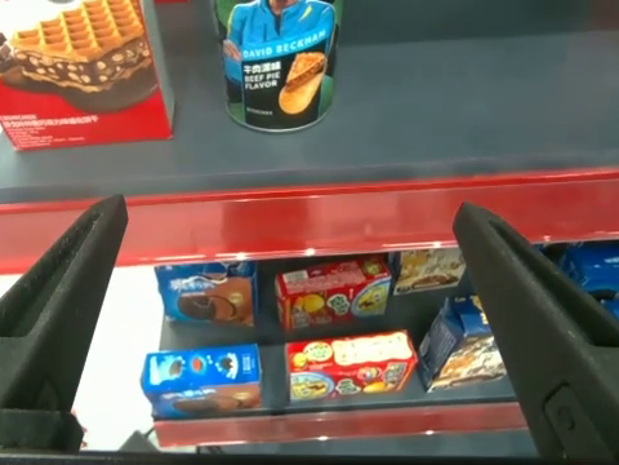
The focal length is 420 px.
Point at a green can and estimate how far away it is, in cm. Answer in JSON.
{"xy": [277, 32], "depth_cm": 20.4}
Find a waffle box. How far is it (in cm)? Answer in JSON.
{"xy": [59, 60], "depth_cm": 20.4}
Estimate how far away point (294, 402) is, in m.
0.51
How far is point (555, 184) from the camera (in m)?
0.22
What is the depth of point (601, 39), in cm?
30.2
